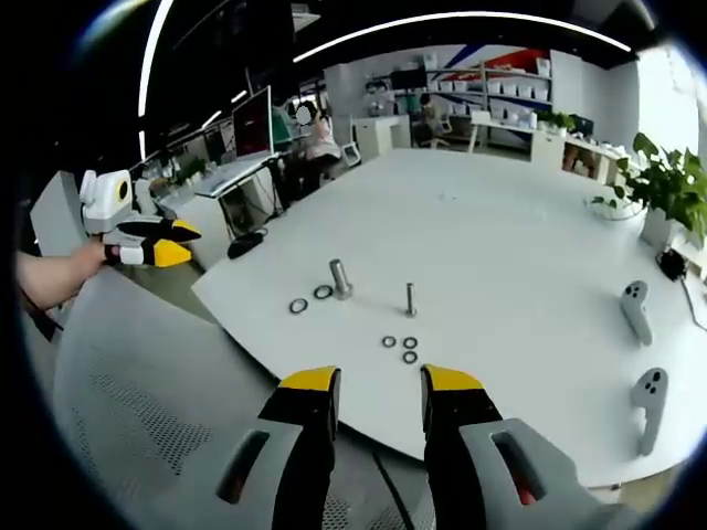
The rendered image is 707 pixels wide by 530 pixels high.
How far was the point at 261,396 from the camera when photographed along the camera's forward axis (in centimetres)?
25.9

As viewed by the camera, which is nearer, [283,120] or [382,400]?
[382,400]

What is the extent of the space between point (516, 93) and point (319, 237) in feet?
17.120

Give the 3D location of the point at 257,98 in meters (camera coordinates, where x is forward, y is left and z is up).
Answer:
(0.583, 0.391, 0.575)

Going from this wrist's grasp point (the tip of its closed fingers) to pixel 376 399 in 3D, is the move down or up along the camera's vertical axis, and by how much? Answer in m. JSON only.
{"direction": "down", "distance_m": 0.099}

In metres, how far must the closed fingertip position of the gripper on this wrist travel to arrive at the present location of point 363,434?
0.152

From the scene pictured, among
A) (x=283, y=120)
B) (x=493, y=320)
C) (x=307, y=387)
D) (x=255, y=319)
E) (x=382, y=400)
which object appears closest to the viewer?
(x=307, y=387)

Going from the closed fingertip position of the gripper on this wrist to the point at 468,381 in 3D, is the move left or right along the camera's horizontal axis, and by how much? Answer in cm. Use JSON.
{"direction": "right", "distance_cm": 3.1}

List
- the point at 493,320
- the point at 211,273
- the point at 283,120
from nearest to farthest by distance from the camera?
the point at 493,320 < the point at 211,273 < the point at 283,120

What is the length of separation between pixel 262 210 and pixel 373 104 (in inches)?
139.69

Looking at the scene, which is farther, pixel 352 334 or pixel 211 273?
pixel 211 273

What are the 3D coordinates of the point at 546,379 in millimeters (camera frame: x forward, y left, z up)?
(205, -217, -141)

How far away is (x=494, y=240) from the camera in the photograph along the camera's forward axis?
43.4 centimetres

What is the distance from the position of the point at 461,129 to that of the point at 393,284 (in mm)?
4884

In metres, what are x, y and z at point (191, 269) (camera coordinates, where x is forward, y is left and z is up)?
(1.988, 1.945, -0.047)

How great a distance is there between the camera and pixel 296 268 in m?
0.460

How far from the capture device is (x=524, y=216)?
487 millimetres

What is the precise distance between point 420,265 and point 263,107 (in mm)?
706

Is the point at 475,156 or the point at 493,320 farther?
the point at 475,156

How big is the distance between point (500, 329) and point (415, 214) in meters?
0.356

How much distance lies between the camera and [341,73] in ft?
12.598

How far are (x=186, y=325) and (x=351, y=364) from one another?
0.284 meters

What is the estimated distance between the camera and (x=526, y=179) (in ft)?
2.248

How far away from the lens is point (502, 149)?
369.1cm

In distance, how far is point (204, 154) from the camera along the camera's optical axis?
3.604 metres

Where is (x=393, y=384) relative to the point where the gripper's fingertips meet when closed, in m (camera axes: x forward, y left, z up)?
(0.124, -0.015, -0.086)

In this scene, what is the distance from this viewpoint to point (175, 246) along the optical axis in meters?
0.198
